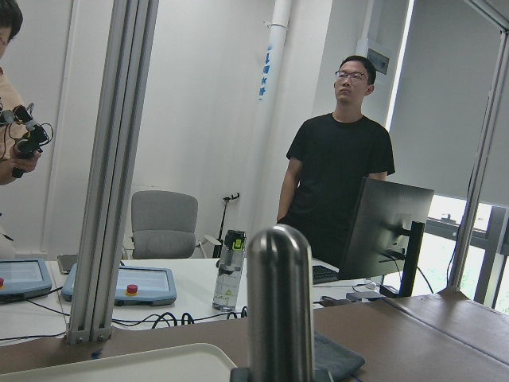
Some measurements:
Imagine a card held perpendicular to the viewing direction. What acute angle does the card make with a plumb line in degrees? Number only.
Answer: 7
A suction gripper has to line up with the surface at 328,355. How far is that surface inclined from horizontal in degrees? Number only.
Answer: 4
